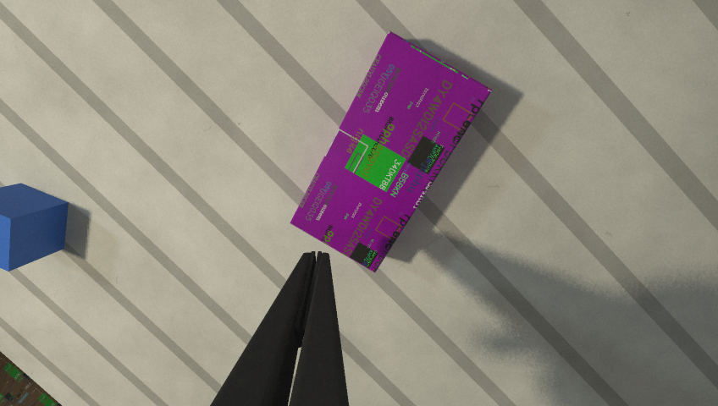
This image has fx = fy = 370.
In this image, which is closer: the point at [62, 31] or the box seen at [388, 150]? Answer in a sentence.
Between the box seen at [388, 150] and the point at [62, 31], the nearer to the camera turns out to be the box seen at [388, 150].
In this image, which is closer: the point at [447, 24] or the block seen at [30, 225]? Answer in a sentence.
Between the block seen at [30, 225] and the point at [447, 24], the nearer to the camera turns out to be the point at [447, 24].
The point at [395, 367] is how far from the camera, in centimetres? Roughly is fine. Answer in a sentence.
Seen from the camera, the point at [395, 367] lies at a depth of 23 centimetres.
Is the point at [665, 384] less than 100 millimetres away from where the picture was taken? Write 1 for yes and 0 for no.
0
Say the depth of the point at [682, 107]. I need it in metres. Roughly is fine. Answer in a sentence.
The point at [682, 107] appears at a camera distance of 0.16 metres.
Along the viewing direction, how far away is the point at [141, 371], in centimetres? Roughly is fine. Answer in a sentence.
The distance from the camera to the point at [141, 371] is 26 centimetres.
